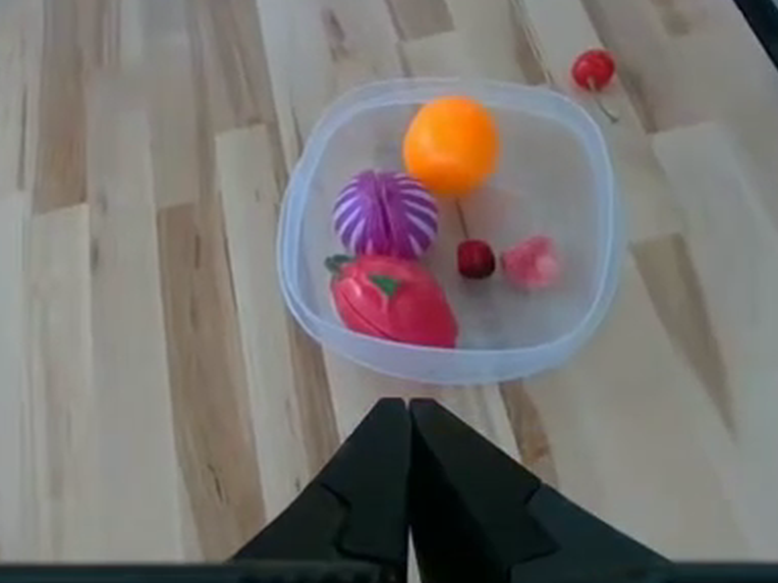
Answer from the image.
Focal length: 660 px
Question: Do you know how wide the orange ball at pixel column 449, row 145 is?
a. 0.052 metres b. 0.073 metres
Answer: a. 0.052 metres

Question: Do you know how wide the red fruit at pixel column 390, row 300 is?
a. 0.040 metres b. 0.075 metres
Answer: a. 0.040 metres

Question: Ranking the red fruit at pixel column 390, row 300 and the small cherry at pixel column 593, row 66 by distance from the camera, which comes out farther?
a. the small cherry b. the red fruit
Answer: a. the small cherry

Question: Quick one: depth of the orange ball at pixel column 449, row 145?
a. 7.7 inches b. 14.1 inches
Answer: b. 14.1 inches

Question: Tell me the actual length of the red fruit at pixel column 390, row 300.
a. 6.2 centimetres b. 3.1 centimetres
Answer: a. 6.2 centimetres

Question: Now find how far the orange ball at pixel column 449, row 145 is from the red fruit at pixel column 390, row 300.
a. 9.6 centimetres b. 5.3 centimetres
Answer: a. 9.6 centimetres

